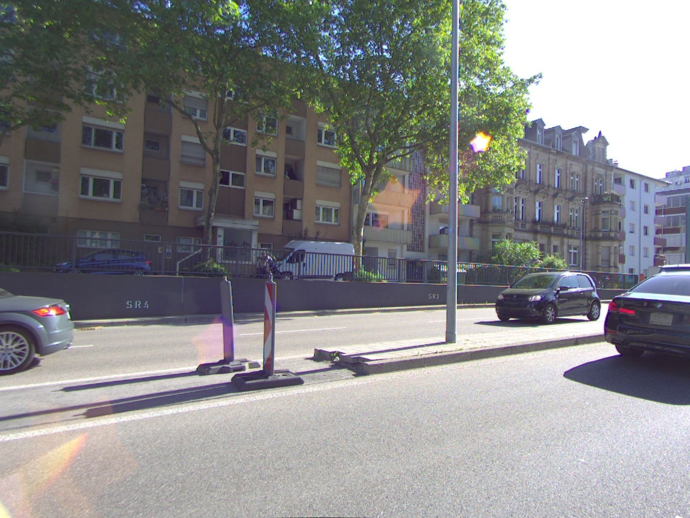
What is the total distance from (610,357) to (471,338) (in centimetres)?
212

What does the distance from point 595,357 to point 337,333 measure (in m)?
4.89

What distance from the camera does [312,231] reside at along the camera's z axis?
30.8m

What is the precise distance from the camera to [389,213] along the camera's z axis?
34623mm

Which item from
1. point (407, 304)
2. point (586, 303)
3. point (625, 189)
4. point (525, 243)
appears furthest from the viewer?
point (625, 189)

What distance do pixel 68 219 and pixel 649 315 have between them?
25539 mm

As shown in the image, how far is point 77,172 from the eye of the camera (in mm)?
22850

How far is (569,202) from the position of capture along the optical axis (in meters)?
49.1

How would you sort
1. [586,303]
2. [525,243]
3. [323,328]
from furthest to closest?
[525,243]
[323,328]
[586,303]

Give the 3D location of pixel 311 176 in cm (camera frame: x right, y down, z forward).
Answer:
(-245, -575, 3072)

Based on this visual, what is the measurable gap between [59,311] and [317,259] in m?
18.3

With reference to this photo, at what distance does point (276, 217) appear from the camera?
95.9 ft

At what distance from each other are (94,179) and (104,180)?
590 millimetres

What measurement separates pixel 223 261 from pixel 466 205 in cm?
2231

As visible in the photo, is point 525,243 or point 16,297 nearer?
point 16,297

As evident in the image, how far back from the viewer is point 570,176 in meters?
49.6

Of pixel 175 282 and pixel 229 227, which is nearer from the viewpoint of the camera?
pixel 175 282

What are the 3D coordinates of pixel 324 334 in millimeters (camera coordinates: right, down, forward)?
(-472, 1593, 9321)

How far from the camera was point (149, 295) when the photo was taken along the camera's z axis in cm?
1246

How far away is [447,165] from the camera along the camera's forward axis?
749 centimetres

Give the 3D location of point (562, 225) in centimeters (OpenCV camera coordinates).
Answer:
(2364, -348, 4758)

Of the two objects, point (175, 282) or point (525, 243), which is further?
point (525, 243)

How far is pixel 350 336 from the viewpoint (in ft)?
29.5
